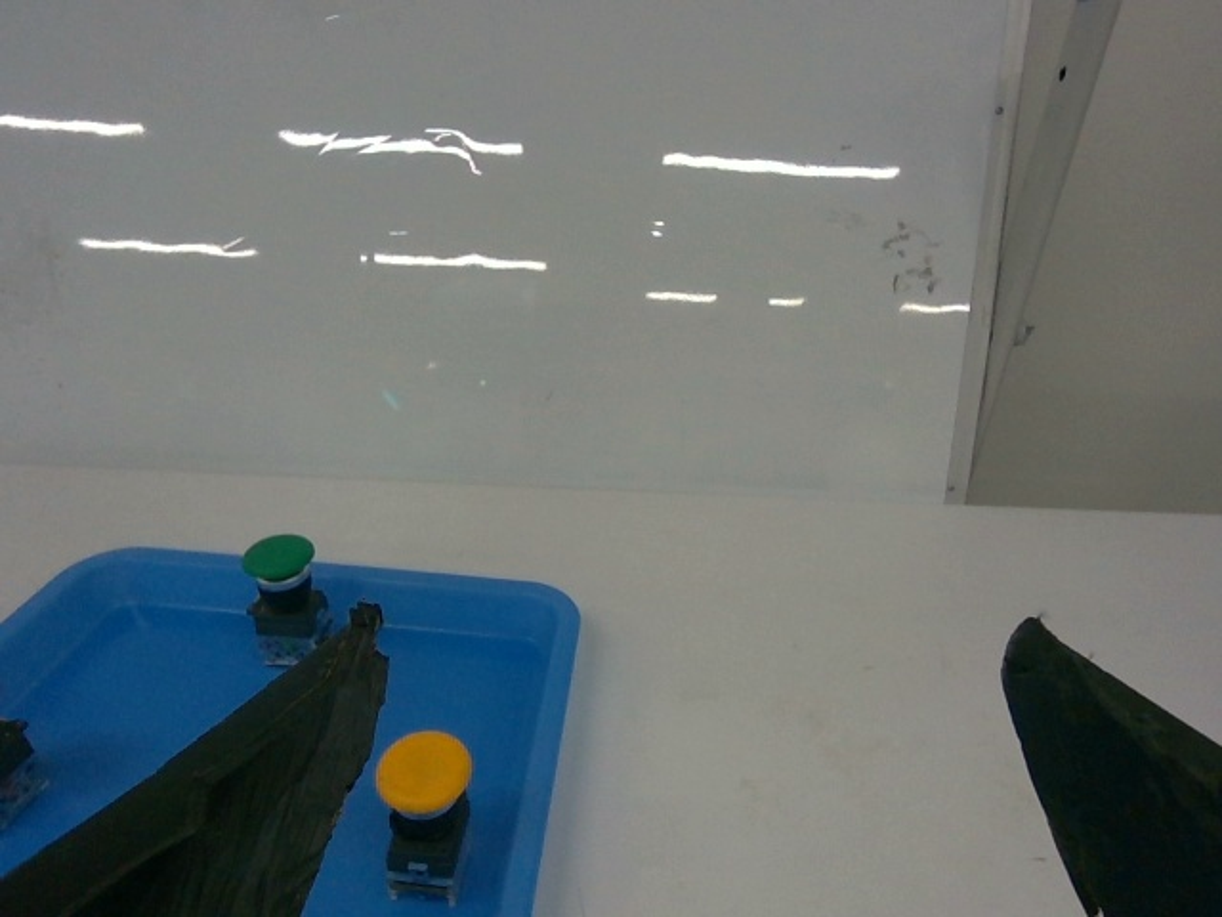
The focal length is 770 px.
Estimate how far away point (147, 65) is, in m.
0.588
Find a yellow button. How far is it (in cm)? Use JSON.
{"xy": [422, 778], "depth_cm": 30.6}
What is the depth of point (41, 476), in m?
0.627
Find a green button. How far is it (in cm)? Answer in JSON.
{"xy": [273, 558], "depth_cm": 42.0}
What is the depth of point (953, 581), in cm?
56.4
